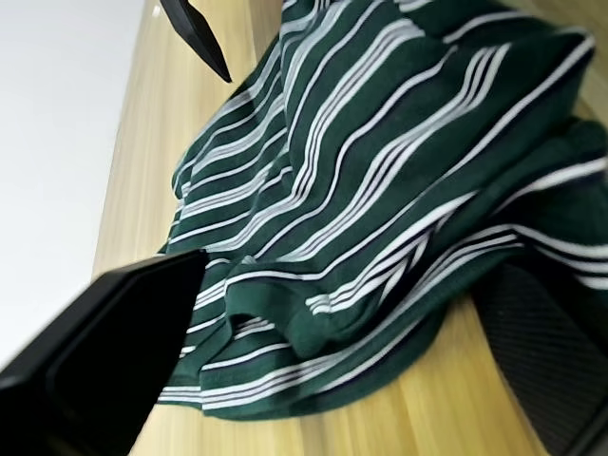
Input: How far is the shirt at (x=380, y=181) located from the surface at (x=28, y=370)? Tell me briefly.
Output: The distance of the shirt at (x=380, y=181) from the surface at (x=28, y=370) is about 10.9 cm.
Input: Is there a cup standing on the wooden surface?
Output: No, there is no cup in view.
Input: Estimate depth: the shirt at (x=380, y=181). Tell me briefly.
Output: The distance between the lens and the shirt at (x=380, y=181) is 11.3 cm.
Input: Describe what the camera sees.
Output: A crumpled dark green cloth with white stripes lies on a light wood surface. Black gripper parts show at the lower left and right edges, and a thin dark tip reaches in from the top. A plain white area fills the upper left.
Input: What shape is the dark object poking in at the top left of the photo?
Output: Narrow, with a tapered tip
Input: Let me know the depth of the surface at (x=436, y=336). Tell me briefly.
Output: In this image, the depth of the surface at (x=436, y=336) is roughly 9.7 cm.
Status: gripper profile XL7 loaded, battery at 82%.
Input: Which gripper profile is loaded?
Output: XL7
